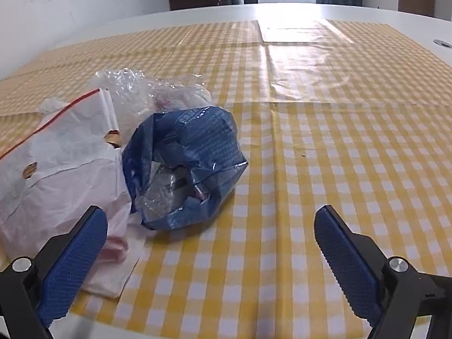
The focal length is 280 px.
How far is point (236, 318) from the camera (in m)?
0.134
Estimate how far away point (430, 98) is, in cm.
30.5
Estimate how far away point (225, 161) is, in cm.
19.3
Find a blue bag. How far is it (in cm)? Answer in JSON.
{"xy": [184, 160], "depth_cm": 19.1}
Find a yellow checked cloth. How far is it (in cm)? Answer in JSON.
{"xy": [350, 117], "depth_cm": 28.7}
